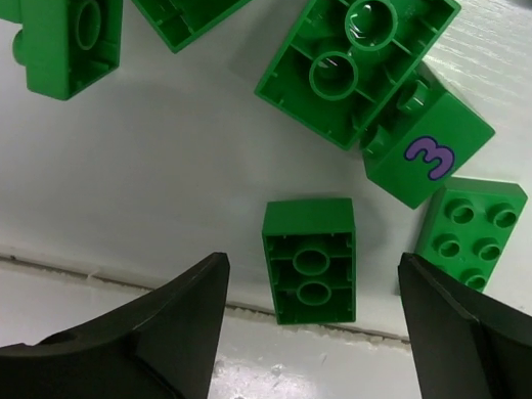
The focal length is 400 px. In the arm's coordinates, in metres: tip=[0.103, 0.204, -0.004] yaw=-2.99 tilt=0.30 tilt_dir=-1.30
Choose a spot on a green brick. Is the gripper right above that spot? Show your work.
Green brick: at (309, 233)
Where the gripper would land: (312, 260)
Gap right in the image ≈ 0.000 m
Gap up in the image ≈ 0.017 m
Image right, in the arm's axes = (cos(yaw), sin(yaw)) = (cos(-2.99), sin(-2.99)) = (-0.989, -0.151)
Image up, in the arm's axes = (-sin(yaw), cos(yaw)) = (0.151, -0.989)
Move = gap right × image right + gap up × image up = 0.000 × (-0.989, -0.151) + 0.017 × (0.151, -0.989) = (0.003, -0.017) m
Goal = tip + move = (0.103, 0.204) + (0.003, -0.017) = (0.106, 0.187) m
Distance to move = √(0.003² + (-0.017)²) = 0.017 m
Lined up (within 0.02 m)? 0.017 < 0.02, so yes
